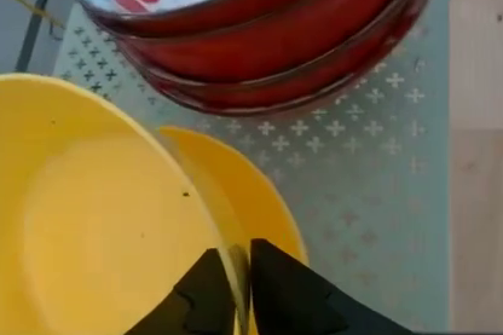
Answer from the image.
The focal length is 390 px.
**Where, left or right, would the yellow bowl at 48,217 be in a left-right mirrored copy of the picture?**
Right.

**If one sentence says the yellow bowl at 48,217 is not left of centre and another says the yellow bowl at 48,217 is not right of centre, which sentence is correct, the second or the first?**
The second.

